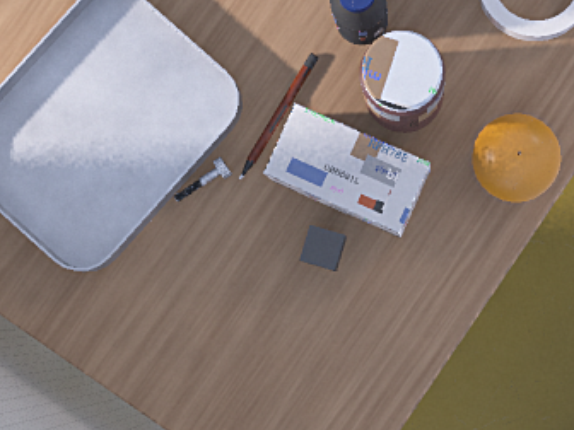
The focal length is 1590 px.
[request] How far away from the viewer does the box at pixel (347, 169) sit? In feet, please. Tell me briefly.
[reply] 4.4 ft.
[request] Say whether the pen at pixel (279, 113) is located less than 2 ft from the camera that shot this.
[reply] No
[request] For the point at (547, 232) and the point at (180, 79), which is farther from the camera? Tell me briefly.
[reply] My answer is the point at (547, 232).
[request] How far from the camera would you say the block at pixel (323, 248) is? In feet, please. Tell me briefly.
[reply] 4.5 ft or so.
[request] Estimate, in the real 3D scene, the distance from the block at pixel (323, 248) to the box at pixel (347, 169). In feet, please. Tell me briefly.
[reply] Around 0.3 ft, point to point.
